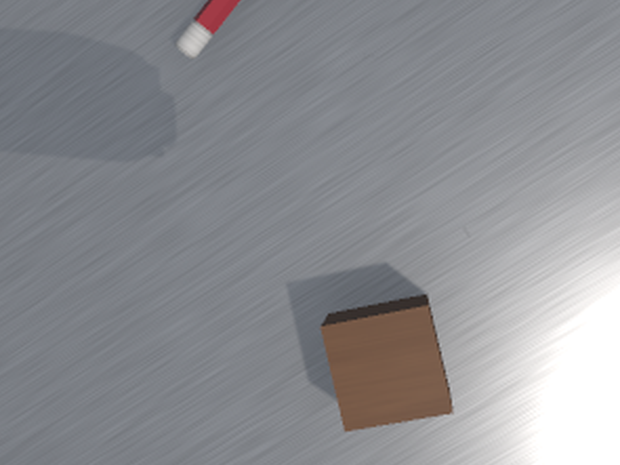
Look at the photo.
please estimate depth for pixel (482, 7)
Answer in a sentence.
From the look of it, pixel (482, 7) is 15.0 in from the camera.
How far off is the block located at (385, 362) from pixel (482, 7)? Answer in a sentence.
The vector from pixel (482, 7) to the block located at (385, 362) has a length of 4.9 in.
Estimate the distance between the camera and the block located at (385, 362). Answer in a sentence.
From the lens, the block located at (385, 362) is about 14.0 in away.
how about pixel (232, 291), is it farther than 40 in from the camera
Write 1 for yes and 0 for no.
0
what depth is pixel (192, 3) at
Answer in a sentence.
Pixel (192, 3) appears at a camera distance of 15.4 in.
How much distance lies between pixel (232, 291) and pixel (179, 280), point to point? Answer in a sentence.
A straight line from pixel (232, 291) to pixel (179, 280) would be 0.8 in long.
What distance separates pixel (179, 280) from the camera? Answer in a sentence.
From the lens, pixel (179, 280) is about 15.6 in away.
